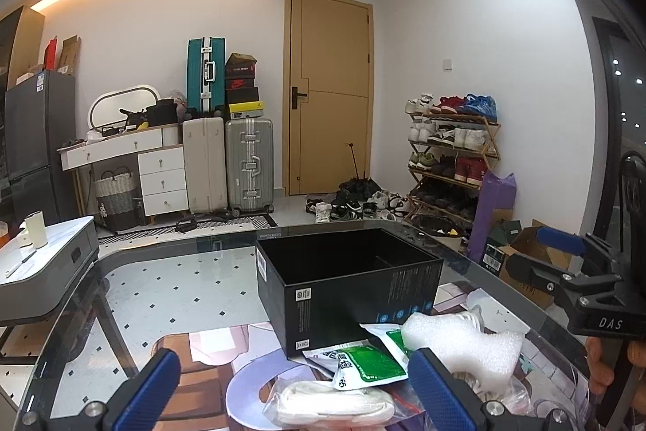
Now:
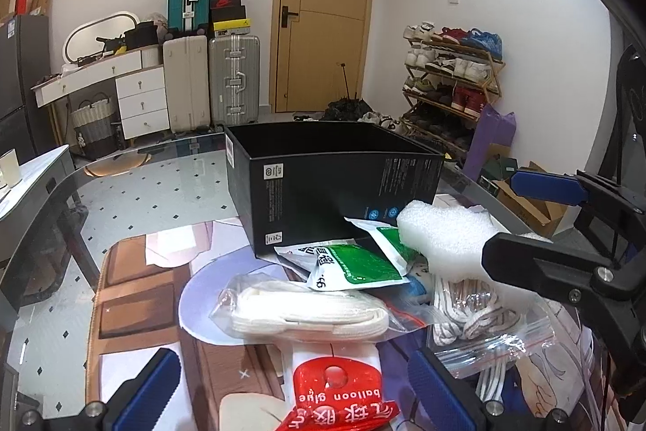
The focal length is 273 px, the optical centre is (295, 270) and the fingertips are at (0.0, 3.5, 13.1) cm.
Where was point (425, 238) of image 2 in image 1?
[421, 346]
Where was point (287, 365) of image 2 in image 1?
out of view
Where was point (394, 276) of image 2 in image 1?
[399, 372]
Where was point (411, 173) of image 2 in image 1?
[415, 280]
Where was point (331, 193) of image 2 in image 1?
[348, 305]
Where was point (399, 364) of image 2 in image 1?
out of view
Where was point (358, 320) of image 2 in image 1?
[370, 411]
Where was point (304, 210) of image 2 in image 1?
[327, 320]
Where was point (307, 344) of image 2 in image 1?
[333, 429]
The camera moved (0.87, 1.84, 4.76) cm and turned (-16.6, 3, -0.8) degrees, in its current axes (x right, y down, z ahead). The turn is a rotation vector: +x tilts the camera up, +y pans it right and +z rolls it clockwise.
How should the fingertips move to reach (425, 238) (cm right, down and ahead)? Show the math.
Match in image 1: (421, 346)
Lens distortion: too large to triangulate
Depth by eye ≈ 13.2 cm
Right of the camera ≈ 6.9 cm
Down from the camera ≈ -1.7 cm
From the fingertips = (right, down, depth) − fingertips = (6.9, -1.7, 13.2) − (0.0, 3.5, 13.1) = (6.9, -5.2, 0.1) cm
Between the fingers? no
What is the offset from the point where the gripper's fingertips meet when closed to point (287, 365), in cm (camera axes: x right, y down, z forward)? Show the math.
Match in image 1: out of view, so can't triangulate
Depth by eye ≈ 13.6 cm
Right of the camera ≈ -0.4 cm
Down from the camera ≈ 4.9 cm
From the fingertips = (right, down, depth) − fingertips = (-0.4, 4.9, 13.6) − (0.0, 3.5, 13.1) = (-0.4, 1.4, 0.5) cm
Between the fingers? maybe
